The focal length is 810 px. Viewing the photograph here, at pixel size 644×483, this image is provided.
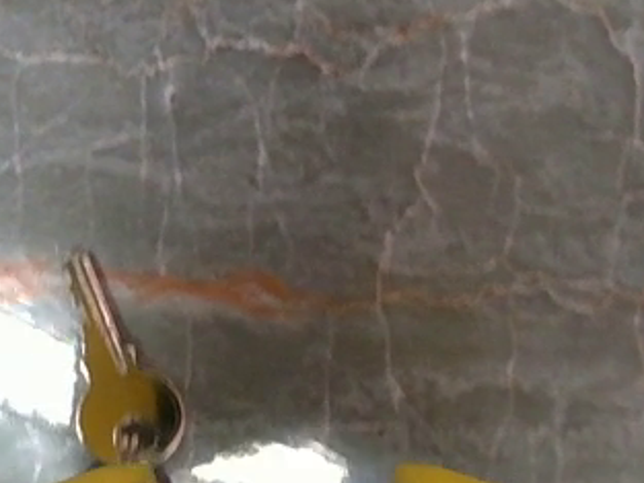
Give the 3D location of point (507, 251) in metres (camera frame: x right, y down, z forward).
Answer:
(0.024, 0.001, 0.106)

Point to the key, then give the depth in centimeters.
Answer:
(110, 366), 10.7 centimeters

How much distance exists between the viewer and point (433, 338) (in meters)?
0.11

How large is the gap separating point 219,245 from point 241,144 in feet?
0.04

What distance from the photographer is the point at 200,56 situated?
98mm

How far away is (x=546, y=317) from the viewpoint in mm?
109

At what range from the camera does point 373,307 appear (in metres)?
0.11

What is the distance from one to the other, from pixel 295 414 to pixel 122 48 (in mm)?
53

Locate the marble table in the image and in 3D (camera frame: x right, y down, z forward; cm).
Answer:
[531, 21], at (2.6, -2.7, 9.9)

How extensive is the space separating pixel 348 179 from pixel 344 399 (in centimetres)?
3.0

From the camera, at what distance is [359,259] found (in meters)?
0.11

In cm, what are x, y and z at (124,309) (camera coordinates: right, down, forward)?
(-2.6, 0.9, 10.6)

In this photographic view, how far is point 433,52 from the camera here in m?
0.10

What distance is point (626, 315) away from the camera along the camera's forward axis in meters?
0.11

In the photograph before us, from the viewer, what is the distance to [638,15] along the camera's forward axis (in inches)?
3.92
